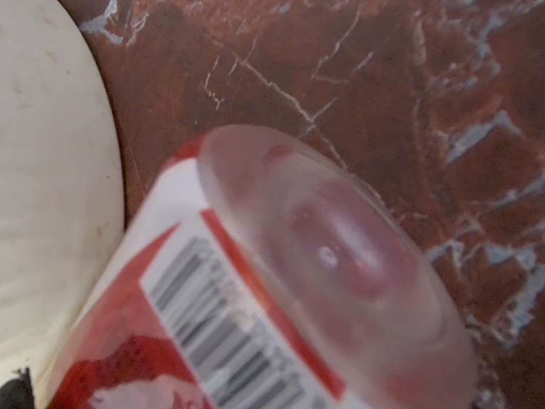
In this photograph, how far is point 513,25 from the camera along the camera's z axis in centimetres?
9.6

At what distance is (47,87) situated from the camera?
0.130 m

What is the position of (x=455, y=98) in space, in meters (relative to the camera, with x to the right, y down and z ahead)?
(0.045, -0.025, 0.103)

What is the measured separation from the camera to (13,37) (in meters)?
0.126

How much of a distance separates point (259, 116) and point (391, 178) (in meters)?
0.045

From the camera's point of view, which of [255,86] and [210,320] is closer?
[210,320]

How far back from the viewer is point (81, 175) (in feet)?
0.451

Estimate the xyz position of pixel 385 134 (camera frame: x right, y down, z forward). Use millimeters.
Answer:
(30, -18, 112)

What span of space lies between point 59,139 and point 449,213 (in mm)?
124

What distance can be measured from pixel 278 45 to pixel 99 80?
8.1 cm

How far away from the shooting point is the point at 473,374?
4.18 inches

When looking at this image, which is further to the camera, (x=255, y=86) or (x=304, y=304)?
(x=255, y=86)

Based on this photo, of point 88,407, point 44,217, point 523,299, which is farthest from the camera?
point 44,217

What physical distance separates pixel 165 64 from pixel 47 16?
0.187 feet

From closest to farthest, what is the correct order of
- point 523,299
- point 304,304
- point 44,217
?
point 304,304 < point 523,299 < point 44,217

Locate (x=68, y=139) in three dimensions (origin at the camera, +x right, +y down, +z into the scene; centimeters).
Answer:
(-7.5, -2.2, 13.3)

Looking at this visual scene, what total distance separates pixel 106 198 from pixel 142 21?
67 millimetres

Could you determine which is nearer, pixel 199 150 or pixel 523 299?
pixel 199 150

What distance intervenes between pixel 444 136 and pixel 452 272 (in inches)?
1.29

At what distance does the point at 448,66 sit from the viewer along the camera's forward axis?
0.338ft

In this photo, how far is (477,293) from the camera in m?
0.108

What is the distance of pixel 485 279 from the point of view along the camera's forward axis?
10.6cm

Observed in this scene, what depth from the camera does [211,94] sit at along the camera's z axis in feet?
0.444
